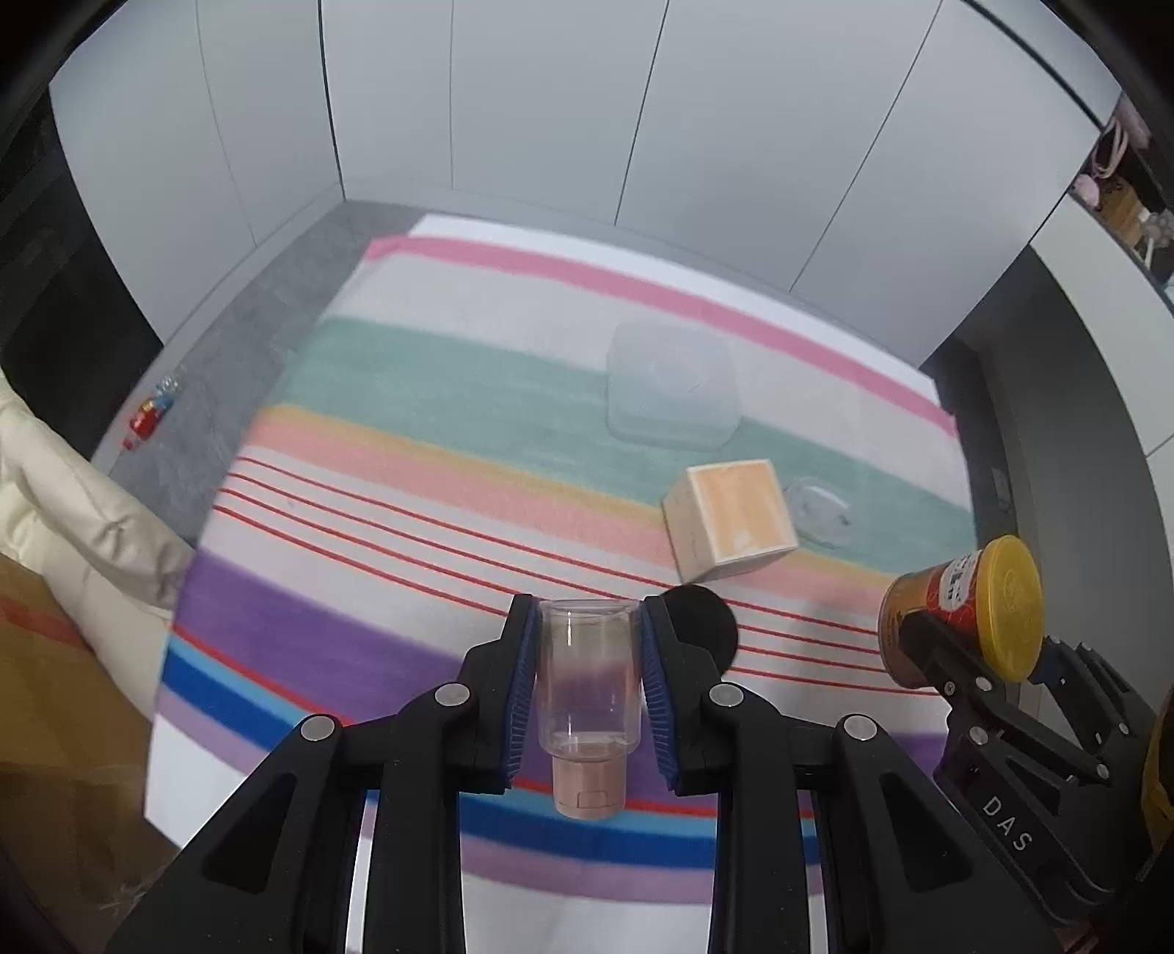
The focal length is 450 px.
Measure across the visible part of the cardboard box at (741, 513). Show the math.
Physical size ≈ 6.4 cm
Opposite edges: (668, 531), (785, 504)
Size in the image = √((785 - 668)² + (531 - 504)²) = 120 px
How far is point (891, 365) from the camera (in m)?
0.353
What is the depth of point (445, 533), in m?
0.231
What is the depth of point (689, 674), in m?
0.086
